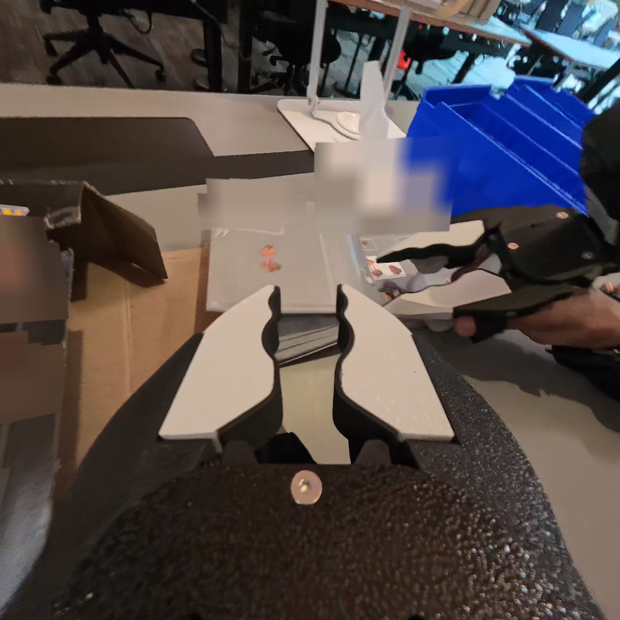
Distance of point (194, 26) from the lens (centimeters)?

~240.6cm

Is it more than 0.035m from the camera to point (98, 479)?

yep

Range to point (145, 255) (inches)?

~8.1in

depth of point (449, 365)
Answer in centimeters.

~8.1cm

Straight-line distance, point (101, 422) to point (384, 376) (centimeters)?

~18.9cm

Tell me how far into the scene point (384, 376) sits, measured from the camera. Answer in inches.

~3.0in

